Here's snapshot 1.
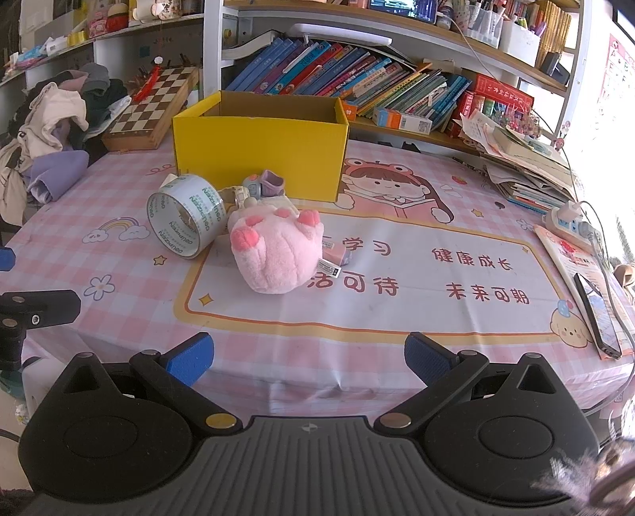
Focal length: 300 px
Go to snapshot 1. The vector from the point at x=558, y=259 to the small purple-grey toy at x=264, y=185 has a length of 50 centimeters.
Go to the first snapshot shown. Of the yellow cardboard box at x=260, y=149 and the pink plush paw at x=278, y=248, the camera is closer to the pink plush paw.
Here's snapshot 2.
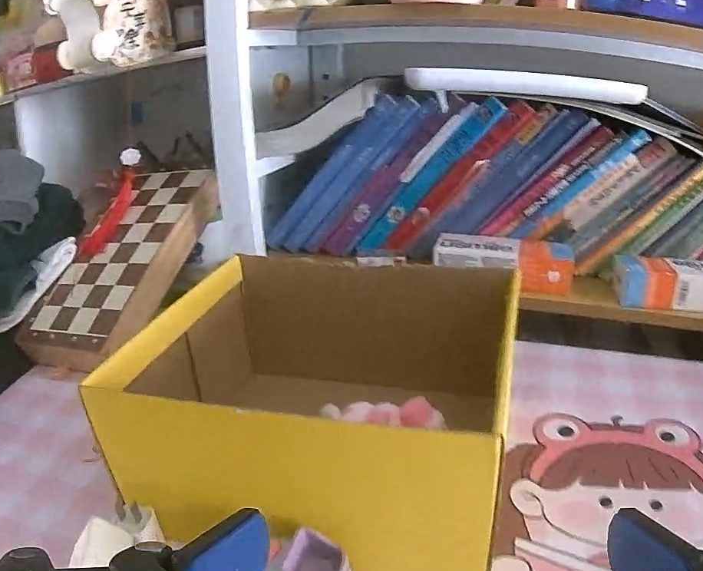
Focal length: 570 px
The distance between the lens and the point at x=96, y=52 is 53 centimeters.
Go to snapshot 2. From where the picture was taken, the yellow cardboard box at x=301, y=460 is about 28 centimeters away.
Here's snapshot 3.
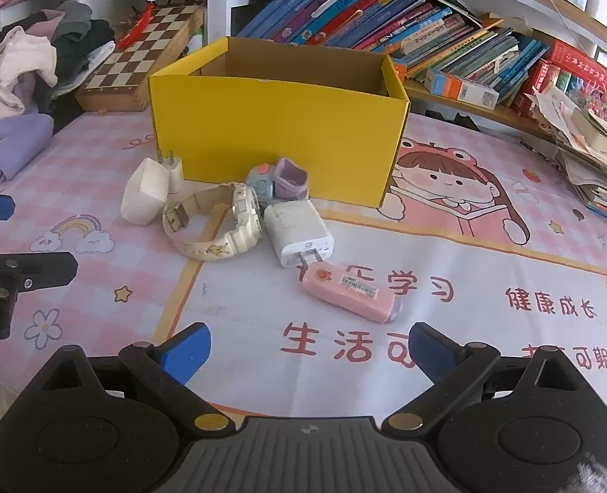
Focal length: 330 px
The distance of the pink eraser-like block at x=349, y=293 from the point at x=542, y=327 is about 19 centimeters.
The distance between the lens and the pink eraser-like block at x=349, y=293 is 23 centimeters.
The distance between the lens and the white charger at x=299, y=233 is 26 centimeters.
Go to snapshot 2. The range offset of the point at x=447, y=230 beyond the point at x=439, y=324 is 18 centimeters.
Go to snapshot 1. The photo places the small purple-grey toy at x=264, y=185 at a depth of 37 centimeters.
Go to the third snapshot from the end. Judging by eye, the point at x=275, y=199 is 37 centimeters from the camera.
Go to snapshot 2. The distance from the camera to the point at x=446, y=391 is 48 centimeters.
